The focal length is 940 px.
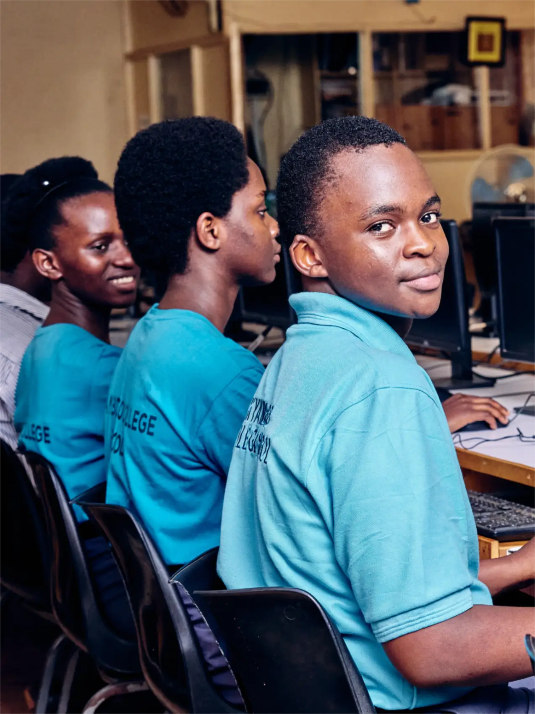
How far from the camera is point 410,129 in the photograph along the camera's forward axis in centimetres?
682

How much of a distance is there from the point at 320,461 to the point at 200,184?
0.85 m

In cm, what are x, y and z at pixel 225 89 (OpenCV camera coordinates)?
(-28, -177, 626)

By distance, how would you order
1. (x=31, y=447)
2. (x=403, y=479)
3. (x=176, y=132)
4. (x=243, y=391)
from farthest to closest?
(x=31, y=447) > (x=176, y=132) > (x=243, y=391) > (x=403, y=479)

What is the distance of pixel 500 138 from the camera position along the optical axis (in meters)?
6.99

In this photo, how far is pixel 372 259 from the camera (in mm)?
1127

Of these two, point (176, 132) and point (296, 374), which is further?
point (176, 132)

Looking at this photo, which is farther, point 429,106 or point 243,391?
point 429,106

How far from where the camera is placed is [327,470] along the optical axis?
1.01 metres

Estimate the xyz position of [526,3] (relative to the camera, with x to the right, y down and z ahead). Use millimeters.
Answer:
(1848, -2517, 6734)

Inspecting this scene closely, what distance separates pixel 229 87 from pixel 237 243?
470cm

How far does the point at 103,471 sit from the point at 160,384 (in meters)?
0.61

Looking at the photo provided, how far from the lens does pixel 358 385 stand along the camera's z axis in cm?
100

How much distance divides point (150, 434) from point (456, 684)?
689mm

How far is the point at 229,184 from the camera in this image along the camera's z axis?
1745 mm

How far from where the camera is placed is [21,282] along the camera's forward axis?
2746 mm

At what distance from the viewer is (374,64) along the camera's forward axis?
672 cm

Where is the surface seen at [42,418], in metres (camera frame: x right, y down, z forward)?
(-0.49, 0.13, 2.05)

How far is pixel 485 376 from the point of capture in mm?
2844

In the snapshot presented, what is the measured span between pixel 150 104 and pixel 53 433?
17.2 feet

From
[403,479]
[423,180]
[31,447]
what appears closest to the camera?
[403,479]

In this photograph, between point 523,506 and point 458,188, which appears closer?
point 523,506

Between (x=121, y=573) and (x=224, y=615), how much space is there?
57cm
